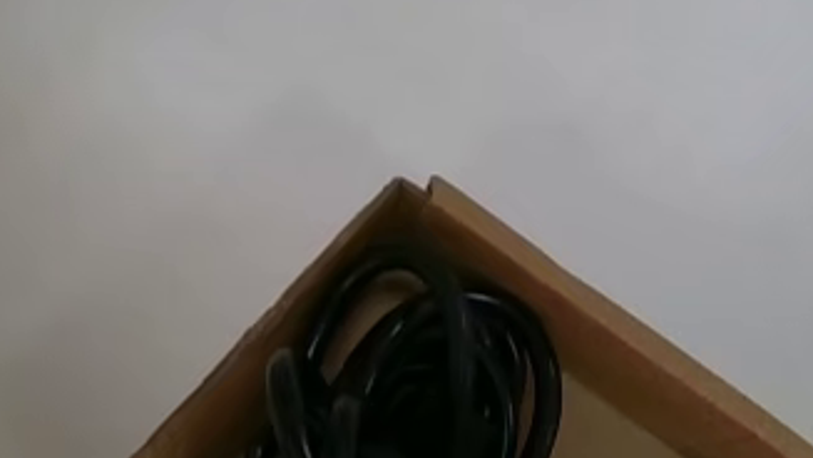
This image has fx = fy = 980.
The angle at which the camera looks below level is 75 deg.
